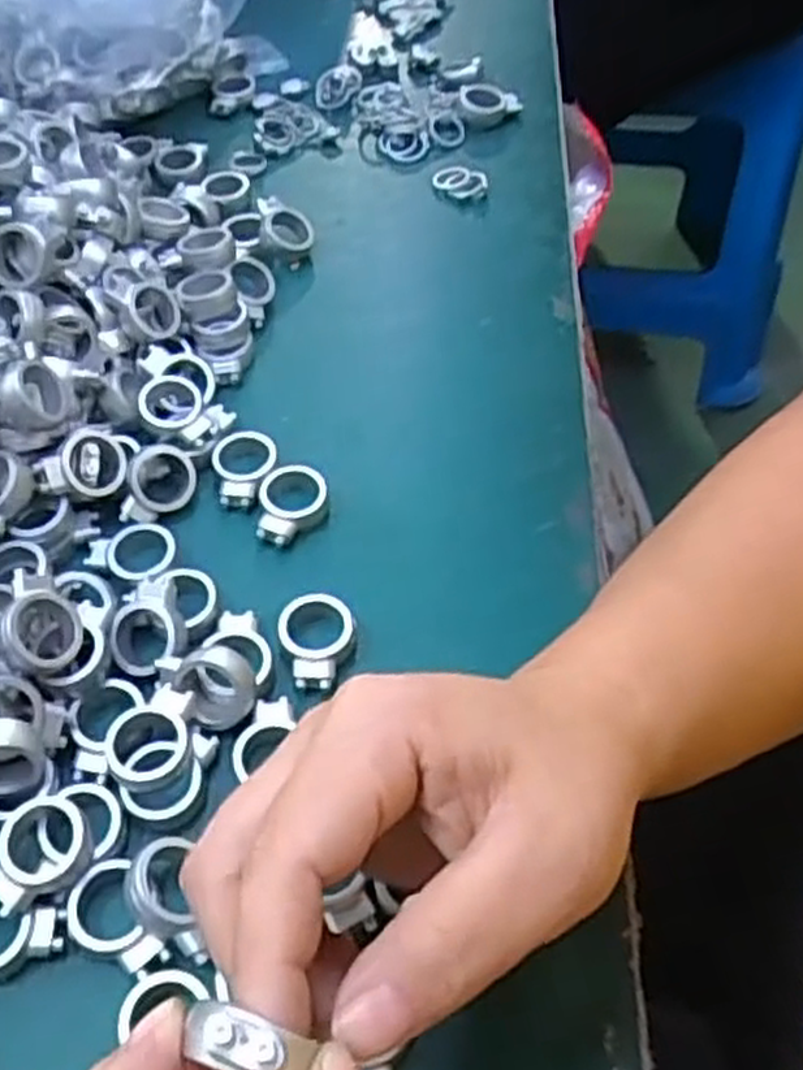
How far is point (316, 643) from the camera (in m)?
0.326
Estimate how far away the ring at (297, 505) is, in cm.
36.8
